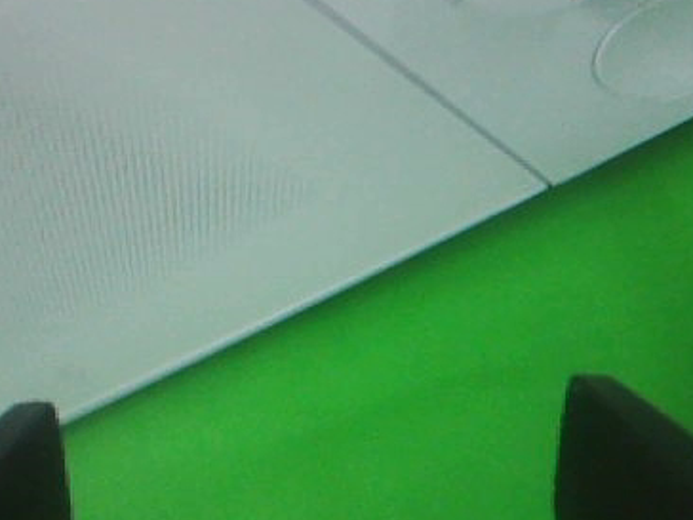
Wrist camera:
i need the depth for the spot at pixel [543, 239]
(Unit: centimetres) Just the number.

27.2

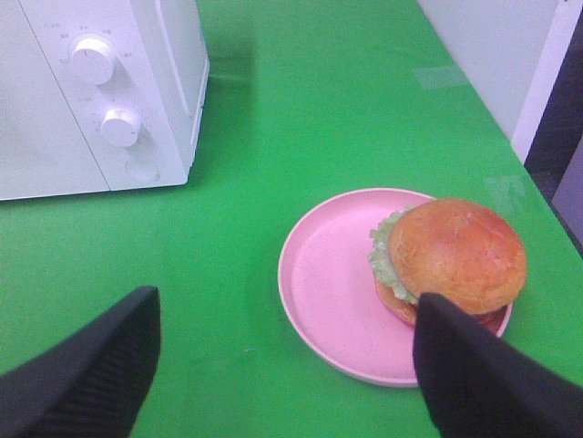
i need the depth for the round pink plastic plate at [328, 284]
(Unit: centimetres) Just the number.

43.8

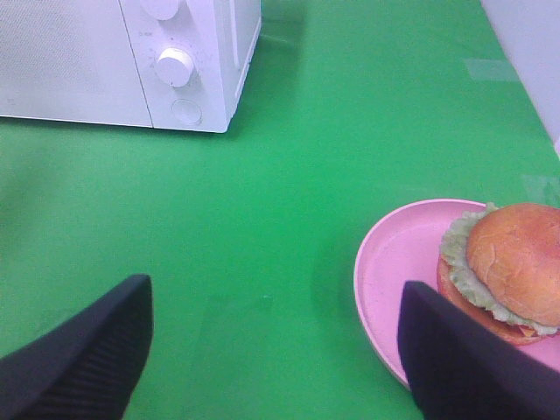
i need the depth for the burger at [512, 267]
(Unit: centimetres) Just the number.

32.9

